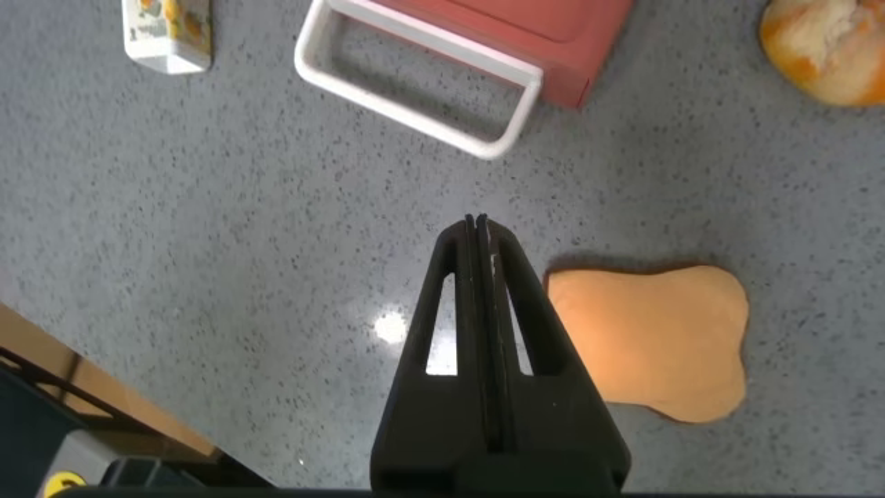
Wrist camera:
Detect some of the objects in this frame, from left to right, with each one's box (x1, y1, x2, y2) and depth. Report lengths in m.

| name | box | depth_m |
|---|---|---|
| white patterned container | [122, 0, 212, 75] | 0.300 |
| bread roll | [759, 0, 885, 105] | 0.236 |

